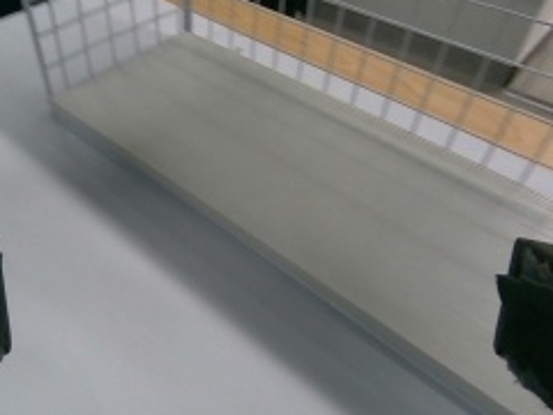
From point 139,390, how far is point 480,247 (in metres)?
0.205

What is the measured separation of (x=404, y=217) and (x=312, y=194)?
5.7 centimetres

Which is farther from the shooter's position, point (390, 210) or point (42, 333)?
point (390, 210)

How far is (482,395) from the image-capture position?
240 millimetres

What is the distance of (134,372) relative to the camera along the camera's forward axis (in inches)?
9.51

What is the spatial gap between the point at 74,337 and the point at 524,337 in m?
0.226

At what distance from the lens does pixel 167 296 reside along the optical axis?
275 millimetres

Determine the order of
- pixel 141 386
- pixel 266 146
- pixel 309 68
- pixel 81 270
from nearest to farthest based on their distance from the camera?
pixel 141 386
pixel 81 270
pixel 266 146
pixel 309 68

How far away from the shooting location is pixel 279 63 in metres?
0.466

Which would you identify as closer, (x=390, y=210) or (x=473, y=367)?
(x=473, y=367)

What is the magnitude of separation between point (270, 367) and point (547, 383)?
0.600ft

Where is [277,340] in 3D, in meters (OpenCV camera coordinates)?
(0.000, 0.070, 0.263)

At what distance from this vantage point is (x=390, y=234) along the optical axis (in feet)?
1.000

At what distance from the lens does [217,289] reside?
282mm

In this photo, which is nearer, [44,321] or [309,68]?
[44,321]

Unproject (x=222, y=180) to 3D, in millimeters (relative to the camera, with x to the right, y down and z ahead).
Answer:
(-36, -17, 325)

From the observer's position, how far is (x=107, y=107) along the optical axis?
1.224 ft

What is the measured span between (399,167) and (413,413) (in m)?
0.164

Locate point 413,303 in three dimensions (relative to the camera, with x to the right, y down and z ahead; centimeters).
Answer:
(7.0, 5.0, 27.0)

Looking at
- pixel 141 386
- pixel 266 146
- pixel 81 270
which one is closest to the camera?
pixel 141 386

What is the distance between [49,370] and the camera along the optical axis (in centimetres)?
23.7

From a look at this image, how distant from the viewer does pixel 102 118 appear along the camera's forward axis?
0.362 m

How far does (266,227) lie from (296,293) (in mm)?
44
